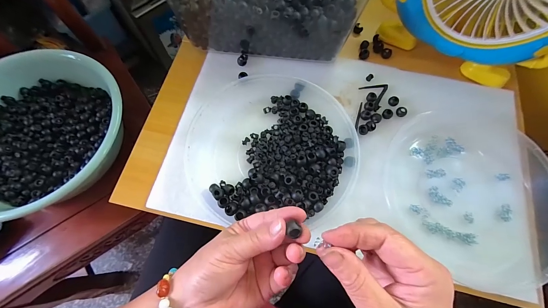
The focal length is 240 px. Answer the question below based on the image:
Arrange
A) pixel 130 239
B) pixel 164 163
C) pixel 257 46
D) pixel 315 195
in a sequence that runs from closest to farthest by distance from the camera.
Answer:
pixel 315 195 → pixel 164 163 → pixel 257 46 → pixel 130 239

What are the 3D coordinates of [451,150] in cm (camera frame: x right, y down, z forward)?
(26.9, -0.5, 37.0)

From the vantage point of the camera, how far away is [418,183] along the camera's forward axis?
1.165 feet

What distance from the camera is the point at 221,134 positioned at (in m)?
0.368

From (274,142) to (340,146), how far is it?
96mm

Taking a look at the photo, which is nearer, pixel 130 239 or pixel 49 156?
pixel 49 156

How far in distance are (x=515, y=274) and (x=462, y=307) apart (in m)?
0.802

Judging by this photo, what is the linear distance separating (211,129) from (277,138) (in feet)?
0.328

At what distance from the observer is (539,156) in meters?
0.345

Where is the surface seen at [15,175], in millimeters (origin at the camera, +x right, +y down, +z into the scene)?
(-436, 36, 410)

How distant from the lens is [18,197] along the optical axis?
402 mm

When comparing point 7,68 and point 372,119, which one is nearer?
point 372,119

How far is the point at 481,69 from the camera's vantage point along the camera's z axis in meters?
0.432

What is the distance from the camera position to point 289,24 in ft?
1.198

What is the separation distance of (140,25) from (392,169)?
98.9 centimetres

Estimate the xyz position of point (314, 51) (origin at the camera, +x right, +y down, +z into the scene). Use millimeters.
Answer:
(69, -175, 417)

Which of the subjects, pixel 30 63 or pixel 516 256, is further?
pixel 30 63

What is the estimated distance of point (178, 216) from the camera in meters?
0.335

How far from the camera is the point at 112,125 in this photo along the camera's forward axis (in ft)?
1.309

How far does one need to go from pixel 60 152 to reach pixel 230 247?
0.417m

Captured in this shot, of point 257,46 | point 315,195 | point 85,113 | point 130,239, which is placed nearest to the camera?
point 315,195

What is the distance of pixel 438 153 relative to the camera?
369 millimetres

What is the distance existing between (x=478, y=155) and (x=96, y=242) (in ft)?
2.142
